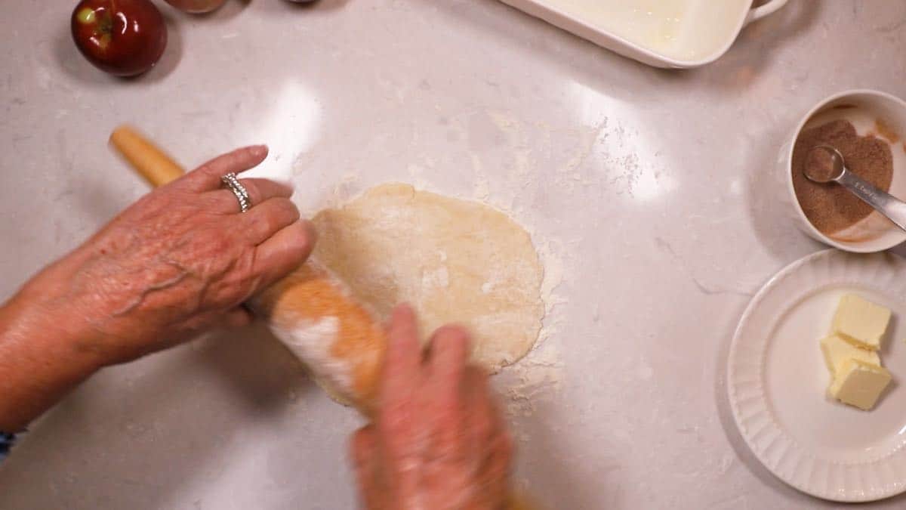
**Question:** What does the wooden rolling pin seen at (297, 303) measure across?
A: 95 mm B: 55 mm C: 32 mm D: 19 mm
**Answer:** B

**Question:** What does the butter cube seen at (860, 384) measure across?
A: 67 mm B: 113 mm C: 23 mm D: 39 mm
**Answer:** D

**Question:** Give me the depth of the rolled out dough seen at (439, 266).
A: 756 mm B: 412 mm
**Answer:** A

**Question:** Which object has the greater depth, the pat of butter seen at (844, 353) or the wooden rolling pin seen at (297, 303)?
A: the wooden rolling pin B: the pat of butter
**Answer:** B

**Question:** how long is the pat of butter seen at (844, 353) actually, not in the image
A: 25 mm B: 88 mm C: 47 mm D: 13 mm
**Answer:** C

